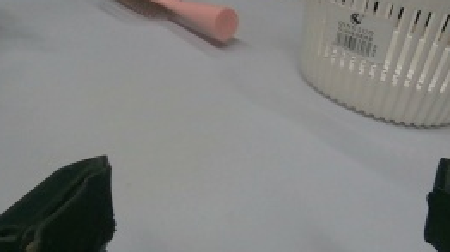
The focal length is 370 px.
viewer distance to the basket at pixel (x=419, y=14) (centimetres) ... 22.1
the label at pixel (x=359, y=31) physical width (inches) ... 1.0
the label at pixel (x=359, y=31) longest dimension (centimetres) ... 4.5
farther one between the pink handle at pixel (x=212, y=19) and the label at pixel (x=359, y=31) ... pink handle
